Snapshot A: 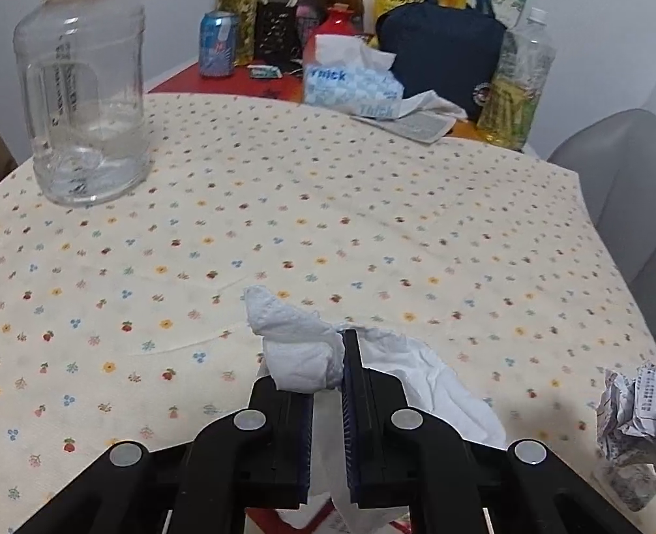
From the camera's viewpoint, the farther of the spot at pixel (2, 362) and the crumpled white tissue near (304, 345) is the spot at pixel (2, 362).
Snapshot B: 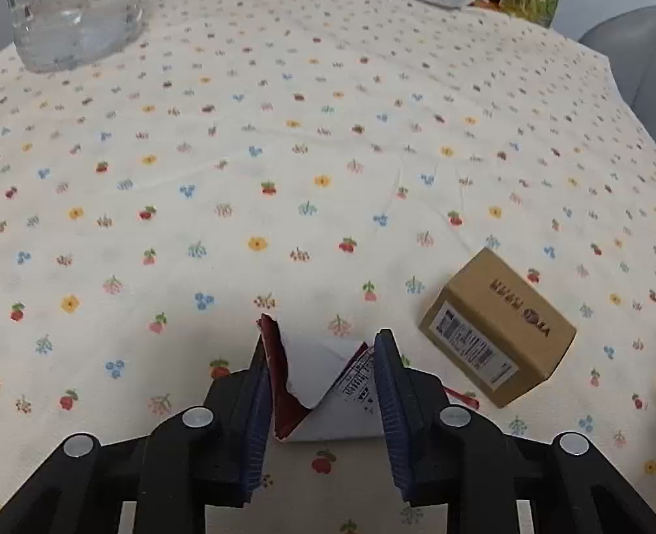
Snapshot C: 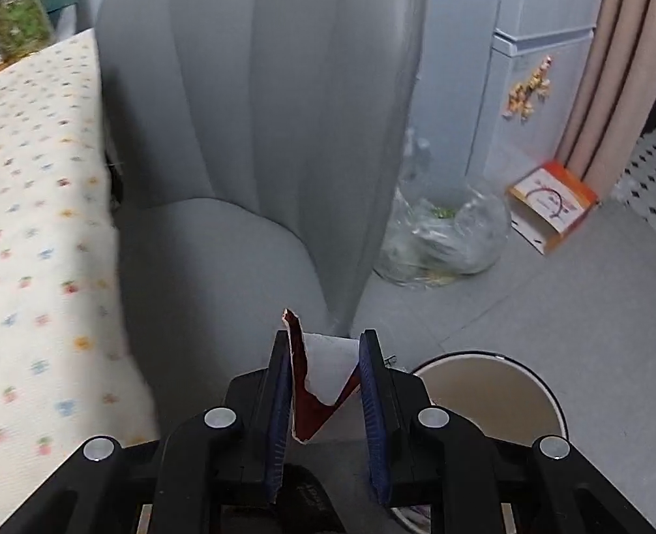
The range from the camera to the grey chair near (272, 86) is 43.4 cm.
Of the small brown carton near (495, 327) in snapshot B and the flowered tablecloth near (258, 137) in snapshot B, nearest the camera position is the small brown carton.
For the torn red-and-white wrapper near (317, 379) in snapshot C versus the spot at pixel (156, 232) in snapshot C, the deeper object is the spot at pixel (156, 232) in snapshot C.
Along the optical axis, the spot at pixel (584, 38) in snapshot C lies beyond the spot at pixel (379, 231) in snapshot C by 39.1 cm.
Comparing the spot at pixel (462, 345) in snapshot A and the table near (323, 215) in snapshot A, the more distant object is the table near (323, 215) in snapshot A.
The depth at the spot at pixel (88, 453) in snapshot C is 6.2 cm.
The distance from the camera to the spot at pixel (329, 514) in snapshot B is 10.5 cm.
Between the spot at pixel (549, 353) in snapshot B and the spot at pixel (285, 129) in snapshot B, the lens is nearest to the spot at pixel (549, 353) in snapshot B.
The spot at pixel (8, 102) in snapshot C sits 29.1 cm from the camera.
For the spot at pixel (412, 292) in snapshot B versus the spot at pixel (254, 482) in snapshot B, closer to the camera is the spot at pixel (254, 482) in snapshot B.
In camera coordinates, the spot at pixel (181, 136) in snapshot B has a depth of 19.8 cm.
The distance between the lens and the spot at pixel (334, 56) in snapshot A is 51.2 cm.
